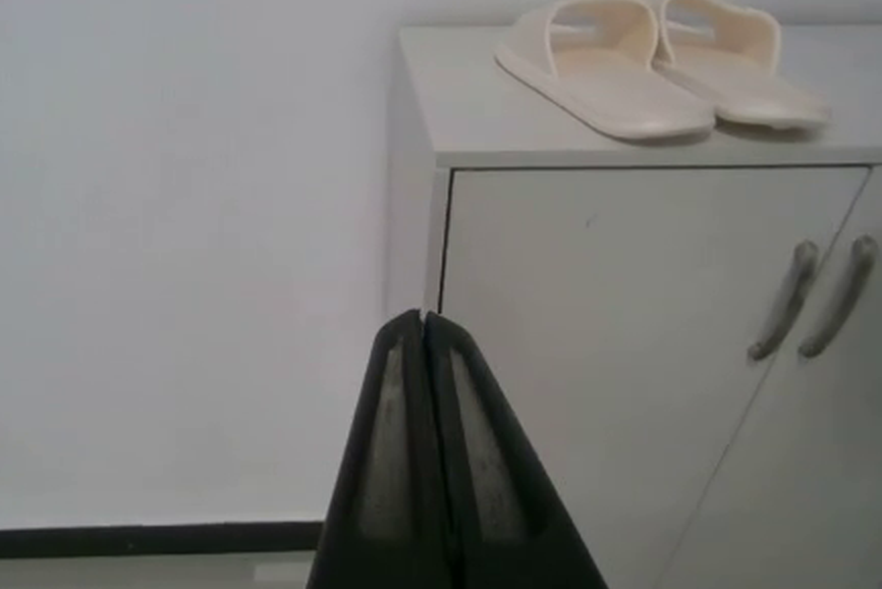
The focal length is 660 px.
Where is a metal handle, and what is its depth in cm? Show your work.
Pixel: (815, 343)
Edges: (811, 358), (873, 238)
Size in pixels = sqrt((873 - 811)**2 + (358 - 238)**2) = 135 px
True size ~ 9.8 cm
Distance = focal length * true size / size in pixels = 660 * 9.8 / 135 = 47.9 cm
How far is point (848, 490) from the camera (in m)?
0.624
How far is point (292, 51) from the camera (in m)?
0.644
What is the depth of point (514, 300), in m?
0.455
